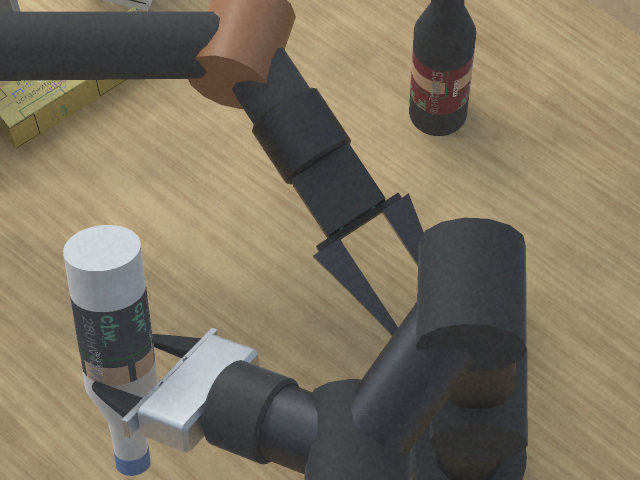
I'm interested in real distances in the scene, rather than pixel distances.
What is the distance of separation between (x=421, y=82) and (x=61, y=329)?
42.4 centimetres

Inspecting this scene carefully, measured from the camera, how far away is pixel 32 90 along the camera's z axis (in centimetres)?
166.3

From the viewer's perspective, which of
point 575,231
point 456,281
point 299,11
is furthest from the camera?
point 299,11

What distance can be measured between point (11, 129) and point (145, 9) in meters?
0.214

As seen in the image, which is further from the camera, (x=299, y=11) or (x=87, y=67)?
(x=299, y=11)

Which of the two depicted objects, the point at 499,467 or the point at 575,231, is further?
the point at 575,231

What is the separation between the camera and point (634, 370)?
5.076 feet

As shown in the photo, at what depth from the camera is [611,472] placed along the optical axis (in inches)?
58.98

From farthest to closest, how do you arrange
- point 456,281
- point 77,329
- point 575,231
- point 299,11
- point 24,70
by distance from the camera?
point 299,11, point 575,231, point 24,70, point 77,329, point 456,281

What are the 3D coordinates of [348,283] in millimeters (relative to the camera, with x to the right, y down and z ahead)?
(25, 38, 1448)

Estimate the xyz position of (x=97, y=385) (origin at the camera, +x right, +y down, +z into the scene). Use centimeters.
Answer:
(-17.8, 11.6, 131.1)

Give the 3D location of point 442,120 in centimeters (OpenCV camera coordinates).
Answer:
(12.3, -12.0, 165.2)

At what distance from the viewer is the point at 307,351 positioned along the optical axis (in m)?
1.562

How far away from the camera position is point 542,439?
1515 millimetres

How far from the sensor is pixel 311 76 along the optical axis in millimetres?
1716

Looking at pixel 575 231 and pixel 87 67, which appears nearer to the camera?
pixel 87 67

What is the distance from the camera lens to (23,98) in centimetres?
165.8

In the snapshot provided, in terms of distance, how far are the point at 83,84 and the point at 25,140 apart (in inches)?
3.26

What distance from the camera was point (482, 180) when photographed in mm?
1651

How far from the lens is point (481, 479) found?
4.753 feet

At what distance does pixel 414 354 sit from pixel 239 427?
155 mm

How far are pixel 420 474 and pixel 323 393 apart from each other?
259 mm

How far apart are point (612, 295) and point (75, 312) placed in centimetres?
56.1
